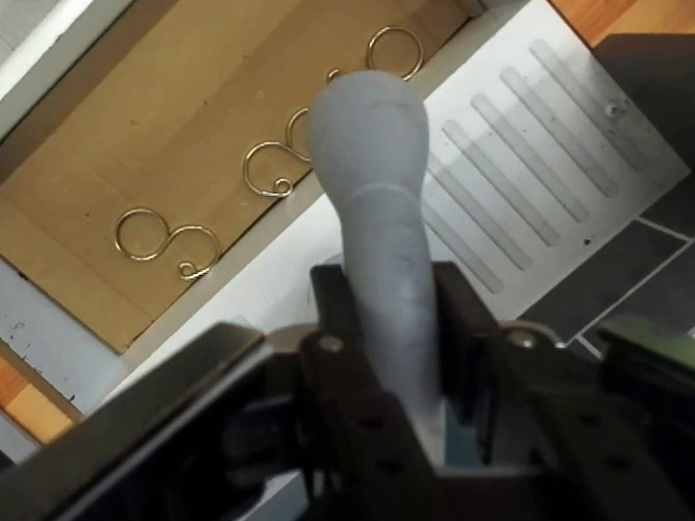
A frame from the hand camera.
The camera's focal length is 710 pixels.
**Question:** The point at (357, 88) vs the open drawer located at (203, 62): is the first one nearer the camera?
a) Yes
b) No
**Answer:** a

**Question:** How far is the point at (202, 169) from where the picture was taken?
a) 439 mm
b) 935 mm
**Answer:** a

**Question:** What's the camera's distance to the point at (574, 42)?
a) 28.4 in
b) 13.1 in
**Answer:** b

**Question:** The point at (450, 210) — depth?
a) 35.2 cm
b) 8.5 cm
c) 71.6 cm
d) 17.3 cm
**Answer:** a

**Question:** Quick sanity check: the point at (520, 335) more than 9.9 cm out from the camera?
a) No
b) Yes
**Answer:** b

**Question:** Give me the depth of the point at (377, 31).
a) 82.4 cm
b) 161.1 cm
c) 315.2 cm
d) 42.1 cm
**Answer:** d

